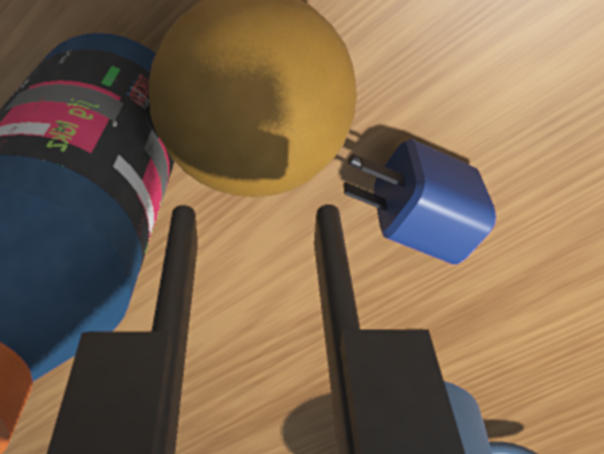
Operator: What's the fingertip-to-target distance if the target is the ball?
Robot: 1.4 in
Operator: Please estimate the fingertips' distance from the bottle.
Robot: 2.2 in
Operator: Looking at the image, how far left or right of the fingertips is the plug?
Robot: 2.4 in right
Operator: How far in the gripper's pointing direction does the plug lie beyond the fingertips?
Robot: 1.8 in
